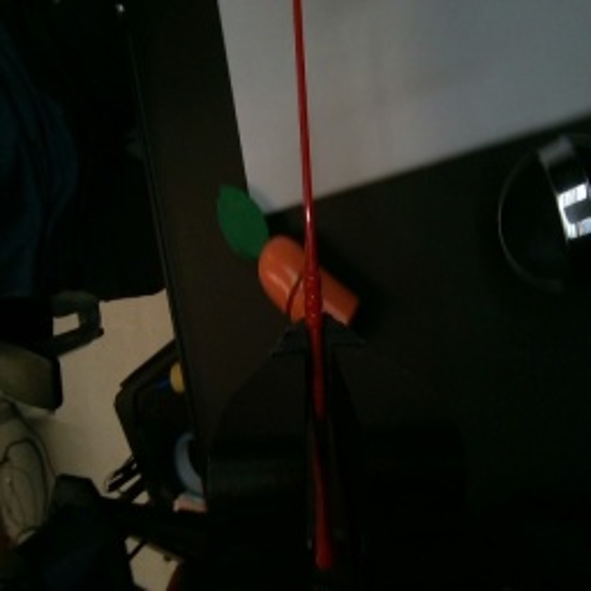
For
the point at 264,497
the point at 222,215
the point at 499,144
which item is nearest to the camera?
the point at 264,497

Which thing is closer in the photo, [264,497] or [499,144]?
[264,497]

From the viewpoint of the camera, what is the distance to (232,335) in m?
0.342

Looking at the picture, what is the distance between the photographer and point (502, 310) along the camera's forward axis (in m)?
0.232

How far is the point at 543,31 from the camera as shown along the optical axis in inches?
7.77

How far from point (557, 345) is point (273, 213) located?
209 millimetres

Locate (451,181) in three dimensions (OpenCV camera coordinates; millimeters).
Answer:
(99, -56, 232)

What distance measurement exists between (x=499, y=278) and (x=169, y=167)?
284mm

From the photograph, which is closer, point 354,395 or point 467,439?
point 354,395

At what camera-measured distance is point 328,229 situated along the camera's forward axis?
0.908ft

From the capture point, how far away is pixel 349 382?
0.307ft

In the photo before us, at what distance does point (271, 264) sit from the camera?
0.922 ft

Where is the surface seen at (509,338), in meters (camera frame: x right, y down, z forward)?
(0.137, 0.020, 0.233)

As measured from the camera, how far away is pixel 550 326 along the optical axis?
221mm

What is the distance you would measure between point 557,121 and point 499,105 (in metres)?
0.031

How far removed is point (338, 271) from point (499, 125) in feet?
0.417

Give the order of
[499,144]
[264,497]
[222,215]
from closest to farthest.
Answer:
1. [264,497]
2. [499,144]
3. [222,215]

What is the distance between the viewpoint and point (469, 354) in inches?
9.67

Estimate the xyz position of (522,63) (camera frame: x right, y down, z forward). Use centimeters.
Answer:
(12.9, -10.0, 20.4)

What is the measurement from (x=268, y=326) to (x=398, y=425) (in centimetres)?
25.0

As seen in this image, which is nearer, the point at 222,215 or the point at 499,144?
the point at 499,144

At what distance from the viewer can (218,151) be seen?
309 mm

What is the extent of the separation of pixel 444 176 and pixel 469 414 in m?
0.125
